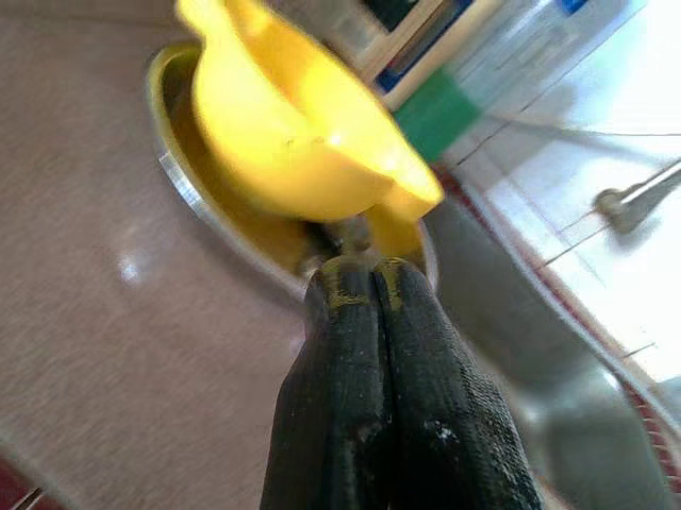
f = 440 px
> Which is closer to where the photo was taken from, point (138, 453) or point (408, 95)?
Point (138, 453).
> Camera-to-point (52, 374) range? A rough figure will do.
Approximately 4 in.
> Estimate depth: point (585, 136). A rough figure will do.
Approximately 20 in.
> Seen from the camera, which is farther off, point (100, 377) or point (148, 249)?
Point (148, 249).
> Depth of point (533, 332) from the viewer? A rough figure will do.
Approximately 21 in.
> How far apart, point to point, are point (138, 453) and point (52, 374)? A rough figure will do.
Approximately 1 in.
